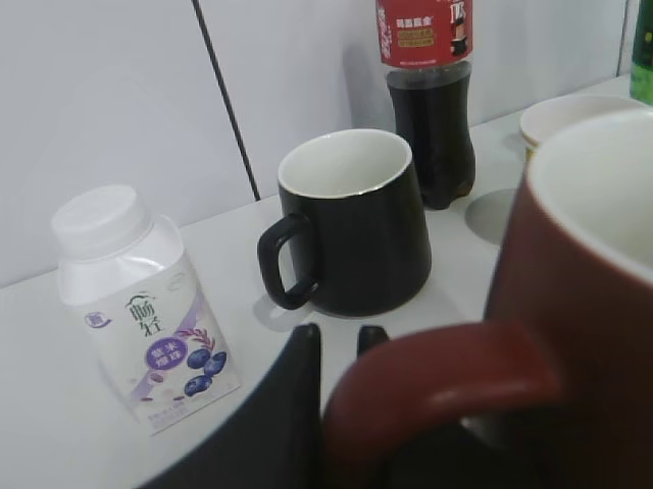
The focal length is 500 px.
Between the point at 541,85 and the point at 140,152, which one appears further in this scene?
the point at 541,85

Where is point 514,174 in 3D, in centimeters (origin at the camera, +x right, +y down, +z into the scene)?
(15.2, -4.2, 40.8)

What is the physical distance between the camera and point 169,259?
229mm

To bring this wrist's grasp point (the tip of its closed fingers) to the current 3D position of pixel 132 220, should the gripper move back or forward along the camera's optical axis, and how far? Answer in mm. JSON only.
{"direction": "forward", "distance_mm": 103}

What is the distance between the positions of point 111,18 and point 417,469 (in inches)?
14.40

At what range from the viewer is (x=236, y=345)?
0.30 metres

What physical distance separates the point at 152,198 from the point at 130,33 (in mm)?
128

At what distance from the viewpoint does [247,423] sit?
77 millimetres

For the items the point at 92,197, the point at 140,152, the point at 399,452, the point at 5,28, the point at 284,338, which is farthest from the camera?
the point at 140,152

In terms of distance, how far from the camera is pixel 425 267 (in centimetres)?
31.1

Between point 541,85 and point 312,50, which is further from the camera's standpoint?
point 541,85

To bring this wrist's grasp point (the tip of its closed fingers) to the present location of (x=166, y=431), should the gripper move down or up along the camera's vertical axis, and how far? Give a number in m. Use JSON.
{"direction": "down", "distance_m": 0.072}

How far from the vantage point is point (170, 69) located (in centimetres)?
37.4

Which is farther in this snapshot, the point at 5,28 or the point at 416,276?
the point at 5,28

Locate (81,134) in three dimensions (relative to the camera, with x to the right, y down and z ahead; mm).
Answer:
(-182, -68, 374)

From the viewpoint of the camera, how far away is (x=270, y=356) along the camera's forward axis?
0.963 ft

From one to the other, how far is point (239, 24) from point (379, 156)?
157 millimetres

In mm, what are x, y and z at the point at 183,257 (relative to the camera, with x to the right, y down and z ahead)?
(-67, 14, 234)

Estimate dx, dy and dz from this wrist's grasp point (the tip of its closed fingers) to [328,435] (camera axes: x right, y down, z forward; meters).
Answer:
(-0.003, -0.005, -0.046)

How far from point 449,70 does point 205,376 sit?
236mm

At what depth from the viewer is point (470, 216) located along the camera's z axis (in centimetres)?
37.1

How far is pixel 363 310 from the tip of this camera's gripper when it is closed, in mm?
181

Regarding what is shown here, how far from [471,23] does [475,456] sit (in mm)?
308

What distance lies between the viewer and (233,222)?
42.4cm

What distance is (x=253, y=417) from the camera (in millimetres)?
78

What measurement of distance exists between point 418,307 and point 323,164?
0.354ft

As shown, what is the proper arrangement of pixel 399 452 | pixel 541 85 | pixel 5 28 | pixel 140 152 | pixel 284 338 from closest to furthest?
pixel 399 452 → pixel 284 338 → pixel 5 28 → pixel 140 152 → pixel 541 85
